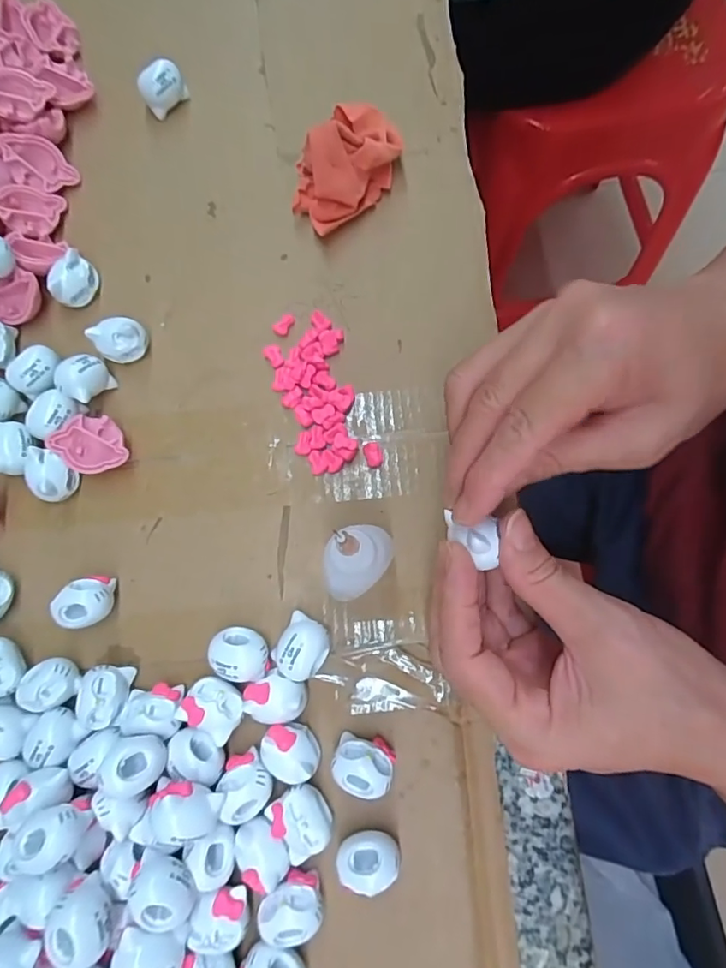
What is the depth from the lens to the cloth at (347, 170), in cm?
28.0
